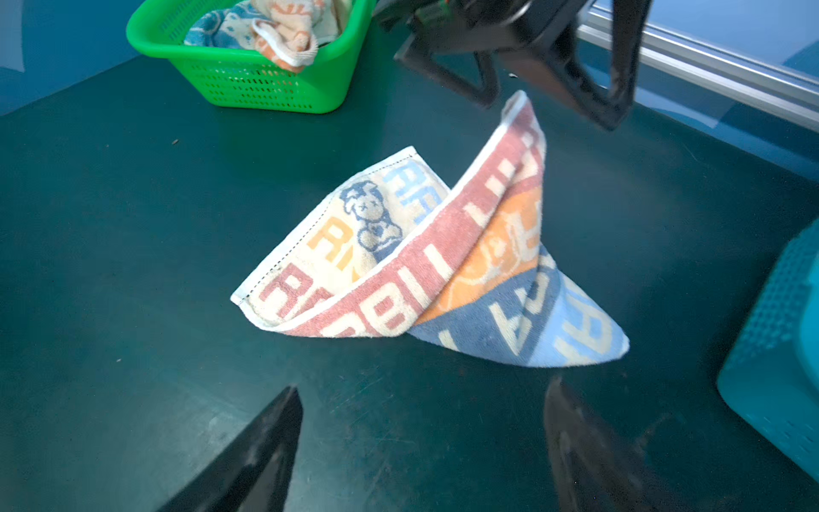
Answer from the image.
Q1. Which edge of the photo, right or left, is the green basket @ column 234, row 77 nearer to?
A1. left

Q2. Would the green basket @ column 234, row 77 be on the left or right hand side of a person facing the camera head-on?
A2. right

